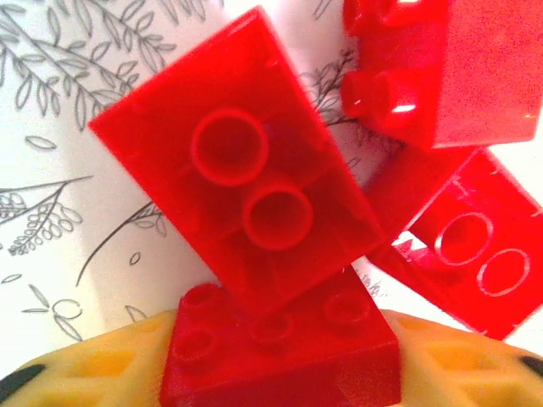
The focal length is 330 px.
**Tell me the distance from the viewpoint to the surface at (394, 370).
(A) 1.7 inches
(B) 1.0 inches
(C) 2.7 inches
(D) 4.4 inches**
(C) 2.7 inches

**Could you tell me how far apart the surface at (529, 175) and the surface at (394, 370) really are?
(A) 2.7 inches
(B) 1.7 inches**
(A) 2.7 inches

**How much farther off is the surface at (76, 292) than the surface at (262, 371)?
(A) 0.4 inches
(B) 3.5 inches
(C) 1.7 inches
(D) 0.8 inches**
(D) 0.8 inches

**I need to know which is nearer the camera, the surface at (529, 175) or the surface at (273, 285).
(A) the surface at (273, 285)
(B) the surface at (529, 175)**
(A) the surface at (273, 285)

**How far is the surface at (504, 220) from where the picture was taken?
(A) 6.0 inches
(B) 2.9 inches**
(B) 2.9 inches

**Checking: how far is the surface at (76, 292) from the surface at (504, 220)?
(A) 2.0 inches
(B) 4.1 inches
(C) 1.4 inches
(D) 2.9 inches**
(B) 4.1 inches

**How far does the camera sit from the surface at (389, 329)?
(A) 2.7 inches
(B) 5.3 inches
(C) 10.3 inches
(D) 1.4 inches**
(A) 2.7 inches

